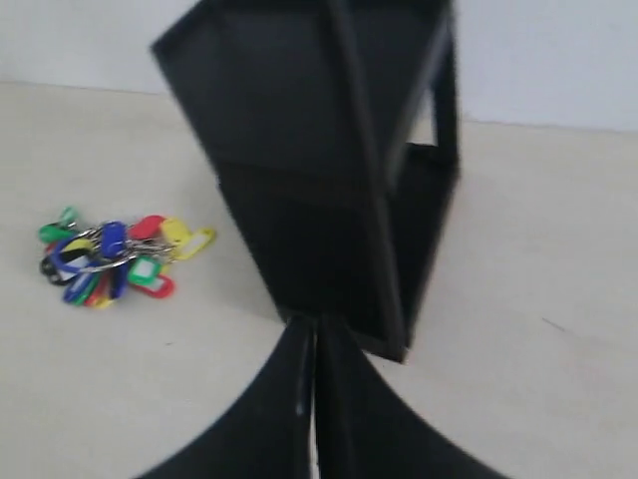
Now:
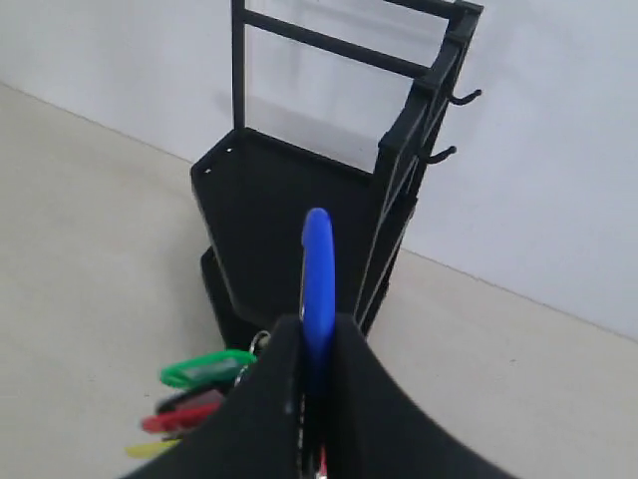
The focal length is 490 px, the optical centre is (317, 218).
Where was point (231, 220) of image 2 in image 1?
[205, 86]
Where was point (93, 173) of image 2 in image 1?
[100, 134]
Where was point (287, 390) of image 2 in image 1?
on the gripper
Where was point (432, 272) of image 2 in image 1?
[515, 140]
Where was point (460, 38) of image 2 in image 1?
out of view
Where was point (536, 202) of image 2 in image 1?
out of view
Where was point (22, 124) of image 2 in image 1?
[31, 109]
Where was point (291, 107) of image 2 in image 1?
out of view
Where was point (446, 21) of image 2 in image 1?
out of view
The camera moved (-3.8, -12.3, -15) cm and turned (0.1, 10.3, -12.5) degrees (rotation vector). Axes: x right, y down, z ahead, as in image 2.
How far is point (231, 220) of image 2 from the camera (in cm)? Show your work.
In image 1: (205, 86)
Lens distortion: small
With the camera's turn undone = (205, 86) rotated by (-0.1, -10.3, 12.5) degrees = (142, 48)
Disparity in y = 48 - 220 = -172 px
Pixels from centre = 48 - 218 = -170 px
Depth = (focal length · move down - pixels from centre · move ahead) / disparity = (490 · (-12.3) - (-170) · (-15)) / (-172) = (-6027 - 2550) / (-172) = -8577 / (-172) = 49.9 cm
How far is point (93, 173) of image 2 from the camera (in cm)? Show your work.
In image 1: (100, 134)
Lens distortion: small
With the camera's turn undone = (100, 134) rotated by (-0.1, -10.3, 12.5) degrees = (12, 67)
Disparity in y = 67 - 173 = -106 px
Pixels from centre = 67 - 218 = -151 px
Depth = (focal length · move down - pixels from centre · move ahead) / disparity = (490 · (-12.3) - (-151) · (-15)) / (-106) = (-6027 - 2265) / (-106) = -8292 / (-106) = 78.2 cm
